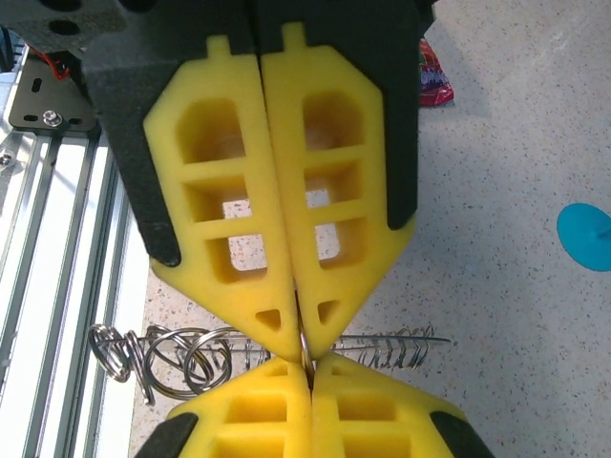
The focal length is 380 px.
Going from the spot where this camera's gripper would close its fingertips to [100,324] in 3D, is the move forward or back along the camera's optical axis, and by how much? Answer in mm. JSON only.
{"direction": "forward", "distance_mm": 179}

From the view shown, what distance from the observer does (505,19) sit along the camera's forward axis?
0.488 meters

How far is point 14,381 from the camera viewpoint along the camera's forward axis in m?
0.254

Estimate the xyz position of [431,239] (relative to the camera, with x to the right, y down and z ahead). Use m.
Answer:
(0.116, 0.007, 0.349)

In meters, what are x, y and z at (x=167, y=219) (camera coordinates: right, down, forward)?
(-0.025, -0.002, 0.067)

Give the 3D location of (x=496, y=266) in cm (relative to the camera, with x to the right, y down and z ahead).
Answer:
(17.9, 3.2, 35.1)

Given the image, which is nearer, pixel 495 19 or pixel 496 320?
pixel 496 320

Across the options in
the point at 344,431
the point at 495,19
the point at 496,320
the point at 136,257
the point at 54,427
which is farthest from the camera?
the point at 495,19

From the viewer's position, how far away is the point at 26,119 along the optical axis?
0.318m

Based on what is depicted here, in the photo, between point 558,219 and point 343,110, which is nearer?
point 343,110

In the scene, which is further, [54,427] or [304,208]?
[54,427]

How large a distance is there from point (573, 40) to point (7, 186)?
2.196 feet

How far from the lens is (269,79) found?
6.0cm

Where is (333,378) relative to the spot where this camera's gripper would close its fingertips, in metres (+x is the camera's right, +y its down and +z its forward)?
(0.004, -0.005, -0.017)

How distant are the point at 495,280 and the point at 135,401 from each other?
1.040 ft

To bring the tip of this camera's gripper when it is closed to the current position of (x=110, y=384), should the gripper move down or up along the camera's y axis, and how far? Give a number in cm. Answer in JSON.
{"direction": "down", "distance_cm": 7.3}

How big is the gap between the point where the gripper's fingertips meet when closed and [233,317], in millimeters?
29

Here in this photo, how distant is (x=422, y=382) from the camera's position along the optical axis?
0.986 feet

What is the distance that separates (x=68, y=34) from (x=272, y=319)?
7.6cm

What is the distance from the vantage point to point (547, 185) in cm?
39.8

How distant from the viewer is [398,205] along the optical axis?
0.237ft

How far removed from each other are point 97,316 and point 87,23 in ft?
0.838

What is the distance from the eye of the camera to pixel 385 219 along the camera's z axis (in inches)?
2.88

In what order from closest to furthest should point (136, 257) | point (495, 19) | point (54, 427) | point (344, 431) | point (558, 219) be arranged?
point (344, 431)
point (54, 427)
point (136, 257)
point (558, 219)
point (495, 19)

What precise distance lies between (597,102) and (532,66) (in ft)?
0.300

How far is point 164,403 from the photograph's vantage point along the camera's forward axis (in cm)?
26.4

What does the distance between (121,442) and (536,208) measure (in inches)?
16.61
